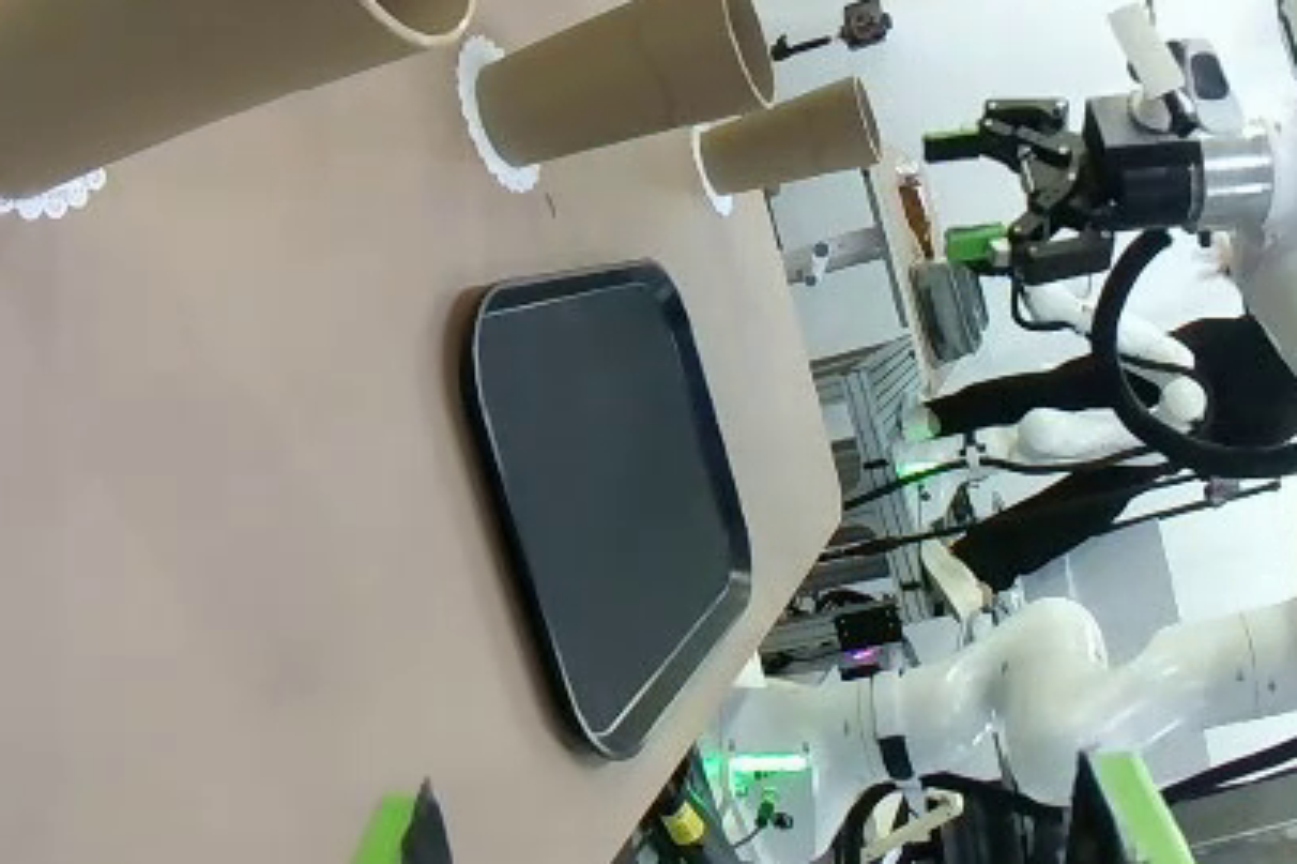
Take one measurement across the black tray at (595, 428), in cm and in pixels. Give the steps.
Actual size ≈ 26.1 cm
Edge pixels: (552, 277), (672, 697)
Size in pixels = sqrt((672 - 552)^2 + (697 - 277)^2) = 437 px
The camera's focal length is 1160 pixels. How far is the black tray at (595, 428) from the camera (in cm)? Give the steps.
Depth = focal length * actual size / size in pixels = 1160 * 26.1 / 437 = 69.3 cm
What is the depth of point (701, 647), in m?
0.75
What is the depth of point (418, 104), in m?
0.57
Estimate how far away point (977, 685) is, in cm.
105.6
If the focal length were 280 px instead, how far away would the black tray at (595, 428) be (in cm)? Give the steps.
Depth = focal length * actual size / size in pixels = 280 * 26.1 / 437 = 16.7 cm
